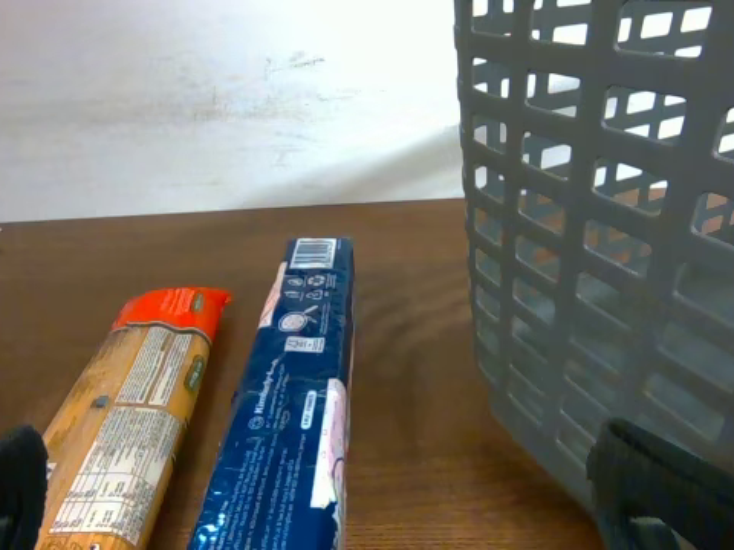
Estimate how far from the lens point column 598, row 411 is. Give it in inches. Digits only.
8.0
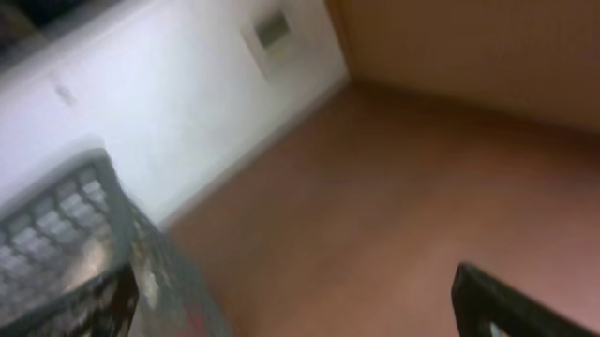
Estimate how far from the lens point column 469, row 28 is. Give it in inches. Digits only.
19.9
